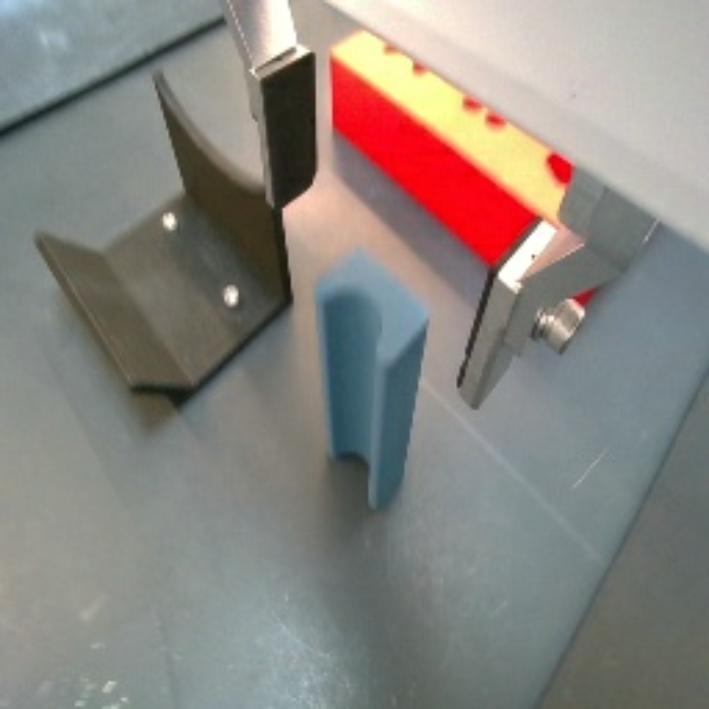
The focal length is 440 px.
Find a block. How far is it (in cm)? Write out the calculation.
Position in the image: (369, 328)
Opposite edges: (368, 258), (386, 503)
Span in the image = sqrt((386 - 368)**2 + (503 - 258)**2) = 246 px
Real span ~ 10.3 cm
Depth = focal length * real span / span in the image = 440 * 10.3 / 246 = 18.4 cm
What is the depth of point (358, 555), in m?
0.214
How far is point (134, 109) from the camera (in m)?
0.392
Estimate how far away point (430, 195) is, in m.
0.315
